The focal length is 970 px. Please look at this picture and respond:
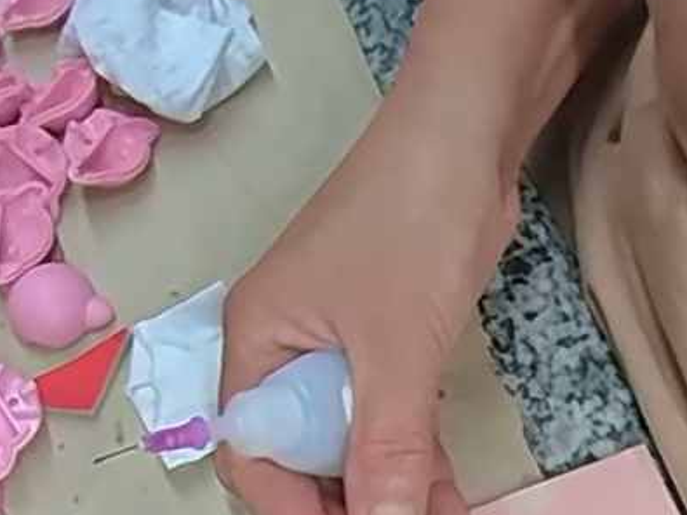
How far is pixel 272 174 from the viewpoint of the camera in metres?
0.340

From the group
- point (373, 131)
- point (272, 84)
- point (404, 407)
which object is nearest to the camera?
point (404, 407)

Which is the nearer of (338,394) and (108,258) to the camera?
(338,394)

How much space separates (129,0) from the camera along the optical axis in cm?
33.0

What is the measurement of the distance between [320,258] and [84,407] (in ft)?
0.345

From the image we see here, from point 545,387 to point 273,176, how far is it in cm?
11.5

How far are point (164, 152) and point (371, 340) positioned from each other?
132mm

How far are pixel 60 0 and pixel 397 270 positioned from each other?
0.637ft

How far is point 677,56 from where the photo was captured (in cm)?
24.0

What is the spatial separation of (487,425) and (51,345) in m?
0.141

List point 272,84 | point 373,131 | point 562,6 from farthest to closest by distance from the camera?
point 272,84 → point 562,6 → point 373,131

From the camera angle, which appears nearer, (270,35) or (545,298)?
(545,298)

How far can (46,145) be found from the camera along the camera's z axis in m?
0.327

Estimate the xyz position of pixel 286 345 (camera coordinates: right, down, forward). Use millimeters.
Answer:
(-15, 23, 257)

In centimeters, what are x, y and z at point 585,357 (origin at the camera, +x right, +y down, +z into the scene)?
(7.4, 3.1, 30.7)

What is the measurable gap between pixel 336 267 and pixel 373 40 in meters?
0.140

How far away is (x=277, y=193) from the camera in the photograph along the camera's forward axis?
13.24 inches

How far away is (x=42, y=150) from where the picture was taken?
0.327m

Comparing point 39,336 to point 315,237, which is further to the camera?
point 39,336

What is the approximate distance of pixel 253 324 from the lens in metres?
0.258

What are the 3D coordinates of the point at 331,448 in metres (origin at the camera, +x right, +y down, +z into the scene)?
(-0.003, 0.048, 0.247)

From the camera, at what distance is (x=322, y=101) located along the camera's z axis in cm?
34.9

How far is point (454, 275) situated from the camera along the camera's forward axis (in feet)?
0.824
